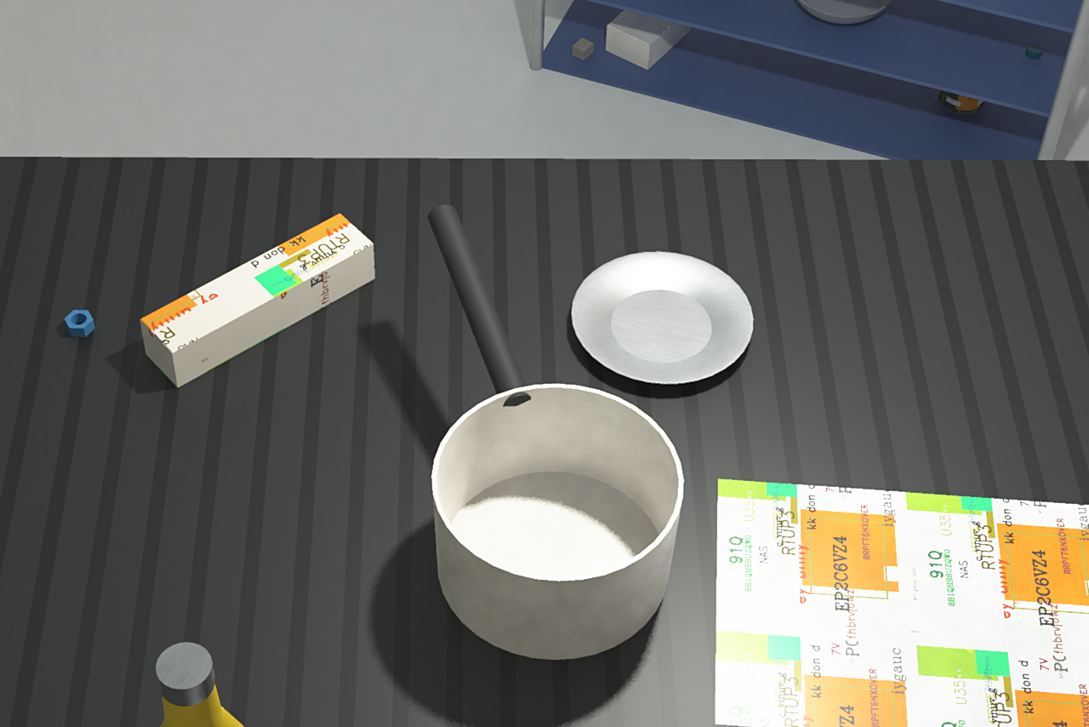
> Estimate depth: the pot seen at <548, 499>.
1.43 m
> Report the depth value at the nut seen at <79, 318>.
1.54 m
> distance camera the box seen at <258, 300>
1.51 m
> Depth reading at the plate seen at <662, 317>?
1.56 m
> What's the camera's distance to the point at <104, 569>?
1.39 m
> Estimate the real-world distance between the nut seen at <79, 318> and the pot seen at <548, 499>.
0.40 m
